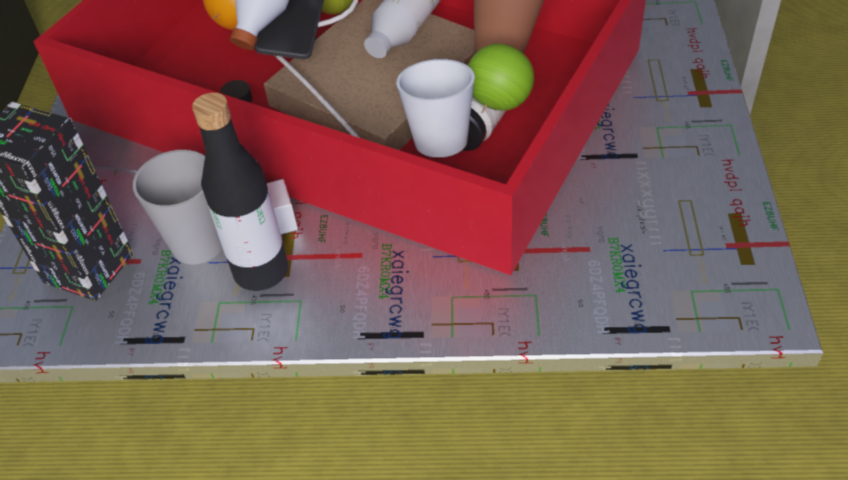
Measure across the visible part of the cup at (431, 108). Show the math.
Actual span ≈ 6.9 cm
Opposite edges: (404, 108), (470, 108)
Apparent span = 470 - 404 = 66 px
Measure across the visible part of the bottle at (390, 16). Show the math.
Actual span ≈ 5.3 cm
Opposite edges: (378, 7), (414, 34)
Apparent span = sqrt((414 - 378)^2 + (34 - 7)^2) = 45 px
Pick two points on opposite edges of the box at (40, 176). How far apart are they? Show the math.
Actual span ≈ 21.6 cm
Opposite edges: (8, 106), (97, 298)
Apparent span = sqrt((97 - 8)^2 + (298 - 106)^2) = 212 px
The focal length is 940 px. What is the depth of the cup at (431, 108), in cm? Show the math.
Depth = focal length * actual span / apparent span = 940 * 6.9 / 66 = 98.3 cm
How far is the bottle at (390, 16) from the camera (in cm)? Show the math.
Depth = focal length * actual span / apparent span = 940 * 5.3 / 45 = 110.7 cm
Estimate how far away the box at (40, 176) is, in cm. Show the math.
Depth = focal length * actual span / apparent span = 940 * 21.6 / 212 = 95.8 cm
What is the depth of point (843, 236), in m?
1.997
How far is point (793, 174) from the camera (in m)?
2.121
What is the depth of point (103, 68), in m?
1.056
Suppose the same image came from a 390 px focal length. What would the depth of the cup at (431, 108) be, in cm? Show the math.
Depth = focal length * actual span / apparent span = 390 * 6.9 / 66 = 40.8 cm
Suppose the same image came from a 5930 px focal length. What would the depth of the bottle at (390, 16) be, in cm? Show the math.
Depth = focal length * actual span / apparent span = 5930 * 5.3 / 45 = 698.4 cm
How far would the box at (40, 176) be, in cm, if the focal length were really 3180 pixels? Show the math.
Depth = focal length * actual span / apparent span = 3180 * 21.6 / 212 = 324.0 cm
